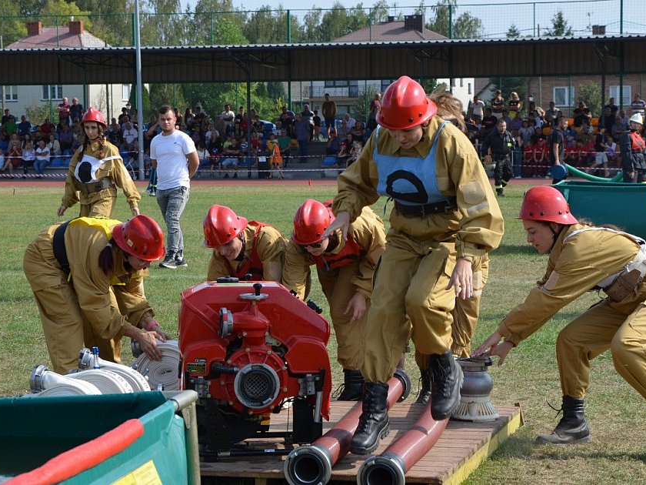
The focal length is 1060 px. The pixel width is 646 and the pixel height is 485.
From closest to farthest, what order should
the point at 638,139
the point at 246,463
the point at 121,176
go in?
the point at 246,463, the point at 121,176, the point at 638,139

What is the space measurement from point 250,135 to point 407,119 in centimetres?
2921

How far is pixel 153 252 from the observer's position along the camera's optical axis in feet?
20.8

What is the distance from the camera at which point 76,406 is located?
13.5 ft

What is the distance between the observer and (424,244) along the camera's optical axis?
233 inches

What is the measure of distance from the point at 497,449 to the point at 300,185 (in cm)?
2418

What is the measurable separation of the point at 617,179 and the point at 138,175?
2036 cm

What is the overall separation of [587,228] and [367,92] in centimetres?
5291

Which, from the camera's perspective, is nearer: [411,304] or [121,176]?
[411,304]

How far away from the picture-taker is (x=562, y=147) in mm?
29267

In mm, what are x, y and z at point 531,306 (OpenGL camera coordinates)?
(1140, -351, -5813)

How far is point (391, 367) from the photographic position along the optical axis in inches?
225

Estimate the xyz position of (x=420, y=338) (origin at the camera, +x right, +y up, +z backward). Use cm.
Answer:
(52, -51, -564)

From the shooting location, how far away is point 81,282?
21.6 feet

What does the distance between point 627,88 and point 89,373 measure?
213 ft

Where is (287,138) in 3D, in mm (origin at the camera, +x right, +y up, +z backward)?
(-1226, 3545, -36430)

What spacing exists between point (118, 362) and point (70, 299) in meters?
0.53

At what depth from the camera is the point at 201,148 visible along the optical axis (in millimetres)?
36252

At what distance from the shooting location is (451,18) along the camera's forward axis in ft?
120

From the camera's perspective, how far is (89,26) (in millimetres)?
79188

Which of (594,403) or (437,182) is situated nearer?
(437,182)

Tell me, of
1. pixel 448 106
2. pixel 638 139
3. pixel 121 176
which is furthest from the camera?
pixel 638 139

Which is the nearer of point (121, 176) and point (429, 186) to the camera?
point (429, 186)
